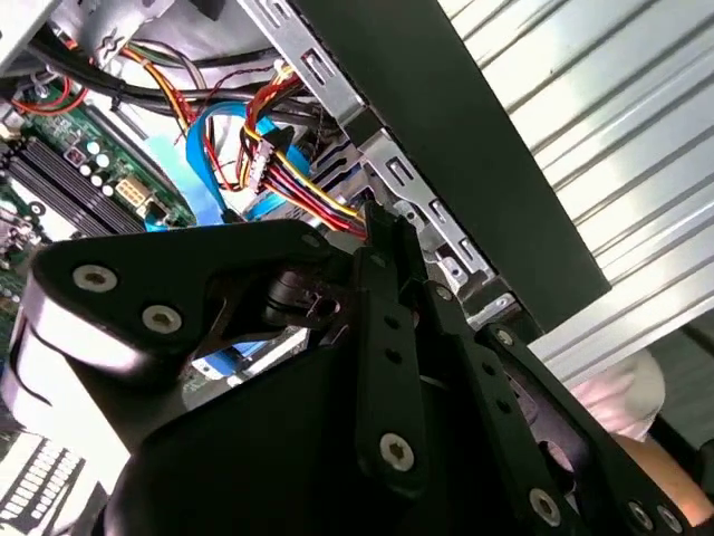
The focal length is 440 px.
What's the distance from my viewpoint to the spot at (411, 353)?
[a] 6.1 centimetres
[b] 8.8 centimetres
b
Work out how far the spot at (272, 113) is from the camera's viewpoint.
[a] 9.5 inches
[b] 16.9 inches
a
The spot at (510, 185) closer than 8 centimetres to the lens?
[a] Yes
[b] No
b
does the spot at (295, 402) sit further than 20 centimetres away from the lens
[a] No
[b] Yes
a
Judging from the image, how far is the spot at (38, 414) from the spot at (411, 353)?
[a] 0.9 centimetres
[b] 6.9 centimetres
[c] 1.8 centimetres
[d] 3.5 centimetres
b
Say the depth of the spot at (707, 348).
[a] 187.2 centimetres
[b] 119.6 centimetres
b
